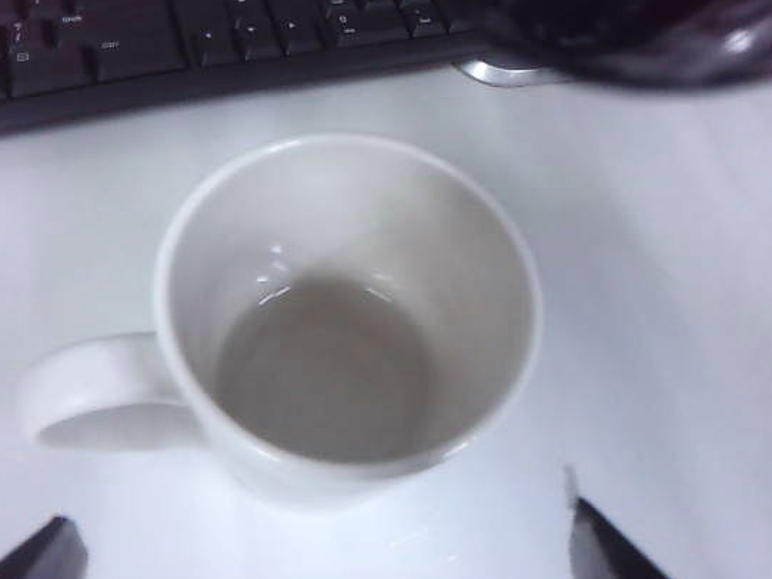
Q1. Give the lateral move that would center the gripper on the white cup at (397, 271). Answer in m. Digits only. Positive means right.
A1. 0.013

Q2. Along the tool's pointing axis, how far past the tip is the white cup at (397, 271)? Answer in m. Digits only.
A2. 0.106

